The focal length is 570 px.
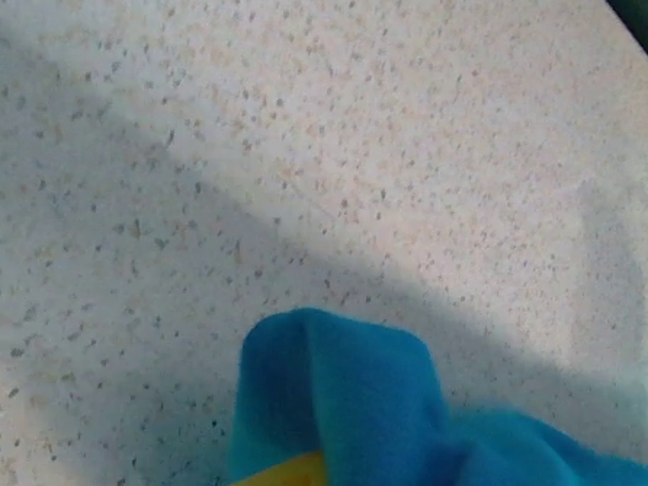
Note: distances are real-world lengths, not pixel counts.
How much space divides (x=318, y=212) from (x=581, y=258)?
0.837ft

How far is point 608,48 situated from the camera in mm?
489

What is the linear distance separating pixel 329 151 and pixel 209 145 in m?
0.060

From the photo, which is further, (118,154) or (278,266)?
(278,266)

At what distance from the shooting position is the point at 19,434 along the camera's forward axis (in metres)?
0.158

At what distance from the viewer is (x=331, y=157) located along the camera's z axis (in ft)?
0.830

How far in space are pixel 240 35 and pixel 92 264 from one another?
10.9 centimetres

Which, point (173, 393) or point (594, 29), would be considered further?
point (594, 29)

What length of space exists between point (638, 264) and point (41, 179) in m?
0.477

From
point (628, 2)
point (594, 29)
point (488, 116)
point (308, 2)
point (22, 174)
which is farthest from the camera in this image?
point (628, 2)

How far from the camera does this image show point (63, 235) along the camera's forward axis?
174 mm

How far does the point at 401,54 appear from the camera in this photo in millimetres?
296

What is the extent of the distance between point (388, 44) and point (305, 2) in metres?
0.054

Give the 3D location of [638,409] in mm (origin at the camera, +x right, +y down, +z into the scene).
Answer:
(261, 139, 454)

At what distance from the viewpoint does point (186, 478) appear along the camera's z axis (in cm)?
18.9

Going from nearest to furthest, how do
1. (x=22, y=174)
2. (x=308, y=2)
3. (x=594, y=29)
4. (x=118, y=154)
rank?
(x=22, y=174), (x=118, y=154), (x=308, y=2), (x=594, y=29)

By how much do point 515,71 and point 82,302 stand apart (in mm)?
311

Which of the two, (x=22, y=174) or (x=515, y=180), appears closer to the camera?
(x=22, y=174)

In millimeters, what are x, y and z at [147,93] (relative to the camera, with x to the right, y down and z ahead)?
(-61, -51, 199)

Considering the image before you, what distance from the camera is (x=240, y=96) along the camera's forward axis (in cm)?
22.5

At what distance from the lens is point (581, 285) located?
1.332ft

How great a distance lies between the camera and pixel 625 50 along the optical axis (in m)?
0.518

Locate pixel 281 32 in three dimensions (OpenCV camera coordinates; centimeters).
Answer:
(-1.8, -8.8, 24.3)
